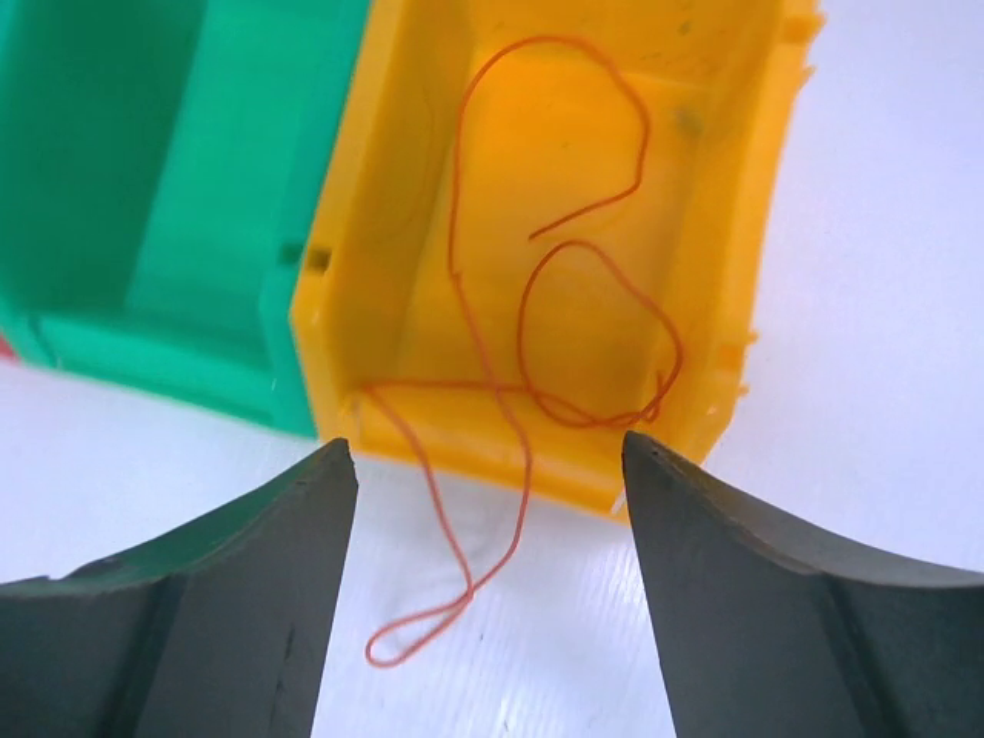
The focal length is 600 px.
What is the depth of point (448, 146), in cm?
24.0
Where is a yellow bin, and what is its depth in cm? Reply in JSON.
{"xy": [551, 137], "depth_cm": 24.0}
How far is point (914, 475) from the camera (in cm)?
22.1
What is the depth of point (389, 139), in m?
0.180
